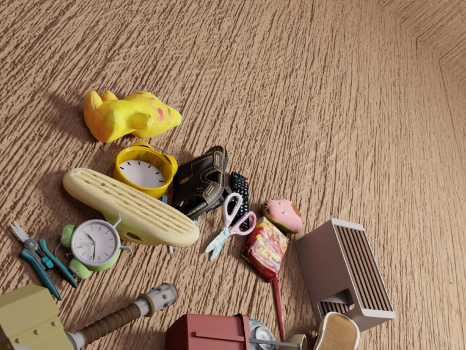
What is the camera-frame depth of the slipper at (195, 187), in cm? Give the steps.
Edge pixels: (220, 146), (192, 219)
True size across the line of sight ≈ 15.9 cm
Size in the image = √((220 - 192)² + (219 - 146)²) = 78 px
Focal length ≈ 560 px
Distance = focal length × true size / size in the image = 560 × 15.9 / 78 = 114.2 cm
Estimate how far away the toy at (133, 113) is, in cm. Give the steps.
Edge pixels: (83, 115), (181, 118)
True size across the line of sight ≈ 19.7 cm
Size in the image = √((181 - 83)² + (118 - 115)²) = 98 px
Distance = focal length × true size / size in the image = 560 × 19.7 / 98 = 112.6 cm
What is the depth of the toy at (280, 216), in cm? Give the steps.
Edge pixels: (264, 216), (300, 216)
True size across the line of sight ≈ 8.4 cm
Size in the image = 300 - 264 = 36 px
Distance = focal length × true size / size in the image = 560 × 8.4 / 36 = 130.7 cm
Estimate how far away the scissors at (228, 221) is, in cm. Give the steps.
Edge pixels: (204, 252), (254, 213)
True size across the line of sight ≈ 13.2 cm
Size in the image = √((254 - 204)² + (252 - 213)²) = 63 px
Distance = focal length × true size / size in the image = 560 × 13.2 / 63 = 117.3 cm
